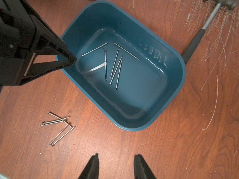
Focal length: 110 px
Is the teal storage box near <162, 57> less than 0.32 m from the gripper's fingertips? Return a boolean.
true

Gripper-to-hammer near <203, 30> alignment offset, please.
right by 0.180 m, then up by 0.103 m

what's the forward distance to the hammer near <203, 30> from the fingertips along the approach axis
0.217 m

